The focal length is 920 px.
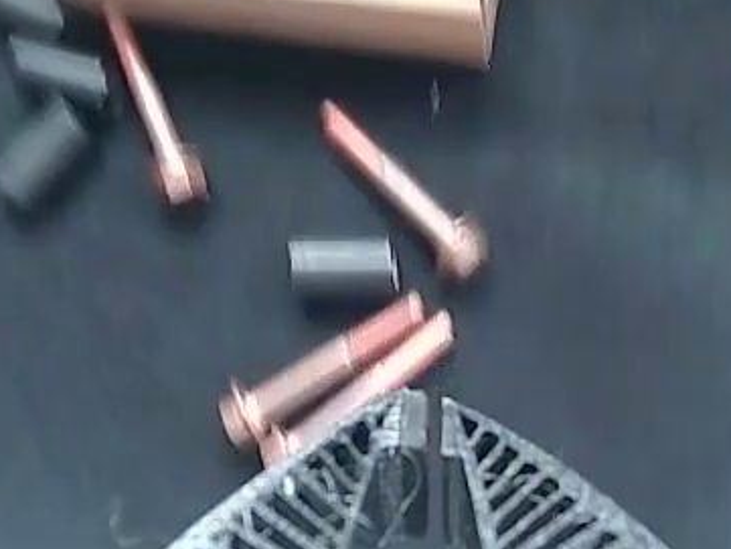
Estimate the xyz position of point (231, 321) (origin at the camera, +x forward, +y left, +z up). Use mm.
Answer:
(336, 48, -17)

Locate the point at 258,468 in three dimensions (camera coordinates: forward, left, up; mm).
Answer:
(325, 37, -68)

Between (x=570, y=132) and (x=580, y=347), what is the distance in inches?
3.01

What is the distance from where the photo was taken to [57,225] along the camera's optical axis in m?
0.359

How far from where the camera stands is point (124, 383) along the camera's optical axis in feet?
1.118

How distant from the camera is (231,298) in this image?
0.338m

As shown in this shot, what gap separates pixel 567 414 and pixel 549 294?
0.135 feet

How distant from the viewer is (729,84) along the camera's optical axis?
1.026 ft

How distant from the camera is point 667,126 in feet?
1.031

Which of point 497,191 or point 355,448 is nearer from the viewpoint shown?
point 355,448

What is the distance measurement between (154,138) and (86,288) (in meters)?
0.061

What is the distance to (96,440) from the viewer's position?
1.111ft

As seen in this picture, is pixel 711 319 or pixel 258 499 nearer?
pixel 258 499

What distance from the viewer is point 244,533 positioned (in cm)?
10.2

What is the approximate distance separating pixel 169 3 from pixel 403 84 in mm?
89

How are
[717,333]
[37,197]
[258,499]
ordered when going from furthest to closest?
[37,197], [717,333], [258,499]

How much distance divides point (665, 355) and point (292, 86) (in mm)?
168

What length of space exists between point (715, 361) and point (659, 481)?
4.4 centimetres

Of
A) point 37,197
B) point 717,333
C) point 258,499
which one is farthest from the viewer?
point 37,197

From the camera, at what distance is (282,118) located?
34.8cm

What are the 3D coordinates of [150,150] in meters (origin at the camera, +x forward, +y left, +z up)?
(0.356, 0.080, 0.046)

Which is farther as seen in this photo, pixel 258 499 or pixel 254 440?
pixel 254 440

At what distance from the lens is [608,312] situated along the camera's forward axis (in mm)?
306
